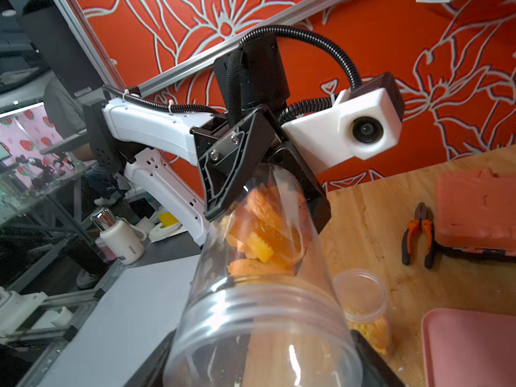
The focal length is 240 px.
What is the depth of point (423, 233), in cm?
47.3
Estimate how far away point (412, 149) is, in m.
0.67
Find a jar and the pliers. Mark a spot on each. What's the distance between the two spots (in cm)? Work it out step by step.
Jar: at (360, 289), depth: about 30.2 cm
Pliers: at (422, 222), depth: about 47.6 cm
Gap in the image plane: about 20.5 cm
Depth gap = 47.6 - 30.2 = 17.4 cm
Total distance = sqrt(gap in the image plane^2 + depth gap^2) = sqrt(20.5^2 + 17.4^2) = 26.9 cm
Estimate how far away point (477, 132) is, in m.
0.63
